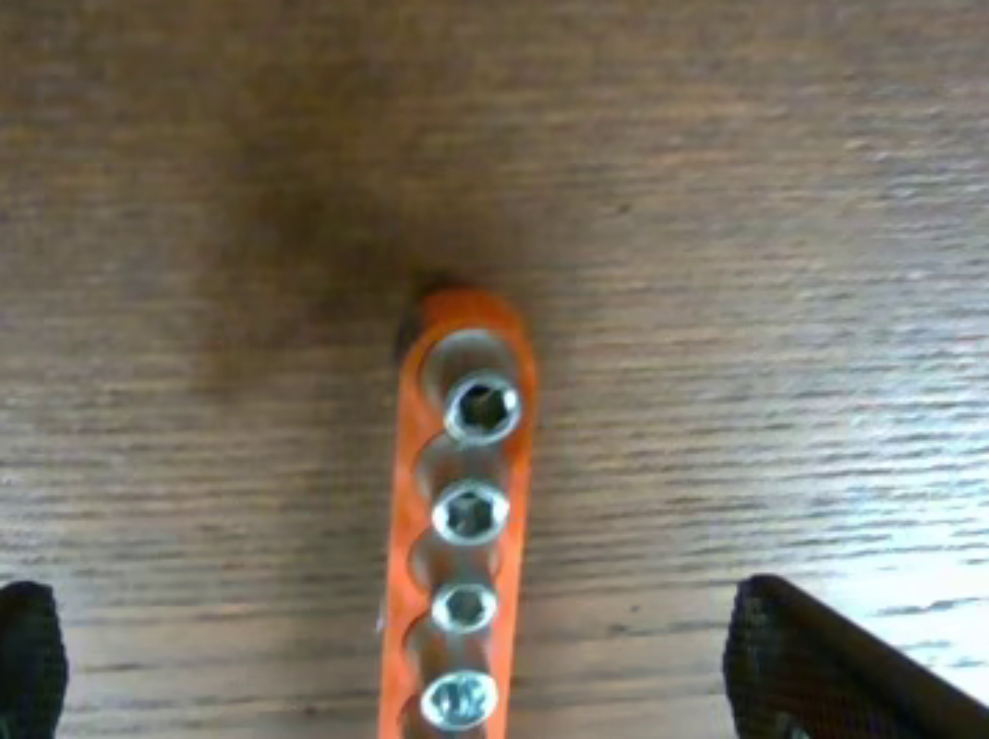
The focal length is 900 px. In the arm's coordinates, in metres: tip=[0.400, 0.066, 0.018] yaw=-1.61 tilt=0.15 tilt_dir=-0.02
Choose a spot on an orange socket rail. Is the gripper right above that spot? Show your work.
Orange socket rail: pixel (464, 444)
Going straight down, the gripper lands at: (394, 552)
Offset right in the picture ~ 0.007 m
Offset up in the picture ~ 0.016 m
Picture right, in the arm's axes = (cos(yaw), sin(yaw)) = (cos(-1.61), sin(-1.61)) = (-0.039, -0.999)
Picture up, in the arm's axes = (-sin(yaw), cos(yaw)) = (0.999, -0.039)
Move = offset right * picture right + offset up * picture up = 0.007 * (-0.039, -0.999) + 0.016 * (0.999, -0.039) = (0.016, -0.008) m
Target = tip + move = (0.400, 0.066) + (0.016, -0.008) = (0.416, 0.058) m
Length of the move = sqrt(0.016**2 + (-0.008)**2) = 0.018 m
Lined up (within 0.02 m)? 0.018 < 0.02, so yes
